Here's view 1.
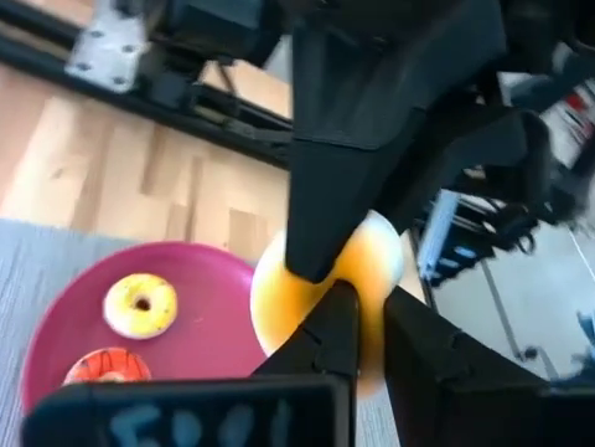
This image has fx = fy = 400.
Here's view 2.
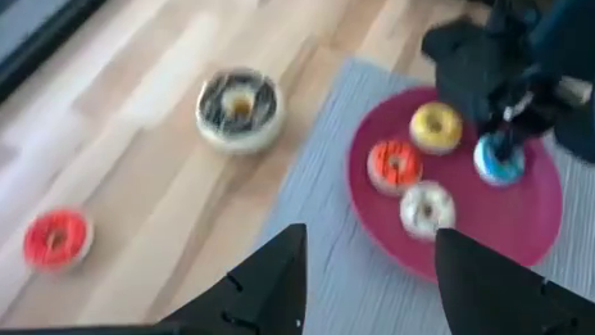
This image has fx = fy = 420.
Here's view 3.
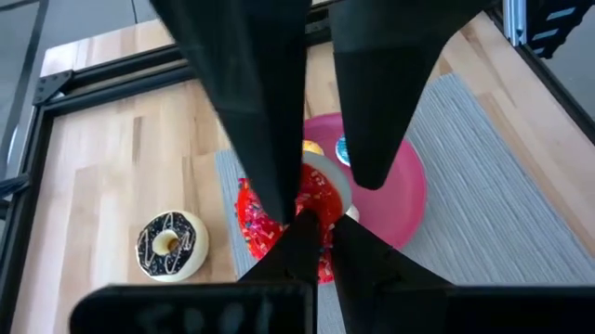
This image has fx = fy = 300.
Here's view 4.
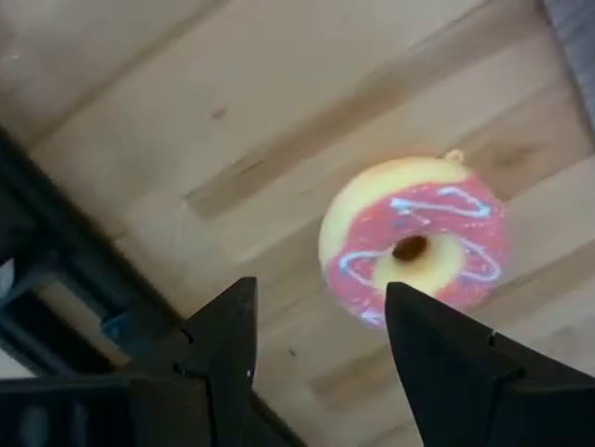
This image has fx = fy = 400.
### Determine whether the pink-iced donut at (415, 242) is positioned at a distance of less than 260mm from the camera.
yes

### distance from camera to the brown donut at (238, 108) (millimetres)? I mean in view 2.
390mm

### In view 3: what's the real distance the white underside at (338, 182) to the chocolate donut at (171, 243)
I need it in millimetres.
307mm

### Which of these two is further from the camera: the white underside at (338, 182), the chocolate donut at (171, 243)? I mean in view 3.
the chocolate donut

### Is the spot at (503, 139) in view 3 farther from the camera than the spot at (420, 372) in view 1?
yes

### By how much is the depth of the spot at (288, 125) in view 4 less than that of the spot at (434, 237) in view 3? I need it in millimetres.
145mm

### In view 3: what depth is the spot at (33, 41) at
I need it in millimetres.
2004mm

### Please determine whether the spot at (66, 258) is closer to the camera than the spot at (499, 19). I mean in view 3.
yes

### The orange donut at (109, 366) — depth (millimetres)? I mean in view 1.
264mm

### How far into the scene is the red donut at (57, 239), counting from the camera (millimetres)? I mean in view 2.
351mm

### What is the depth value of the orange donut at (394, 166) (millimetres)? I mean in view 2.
371mm

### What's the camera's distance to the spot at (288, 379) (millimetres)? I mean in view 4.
255mm

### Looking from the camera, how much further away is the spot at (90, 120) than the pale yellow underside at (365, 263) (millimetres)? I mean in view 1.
288mm

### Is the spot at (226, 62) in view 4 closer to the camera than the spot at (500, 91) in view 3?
yes

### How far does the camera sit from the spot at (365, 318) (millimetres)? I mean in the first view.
92mm

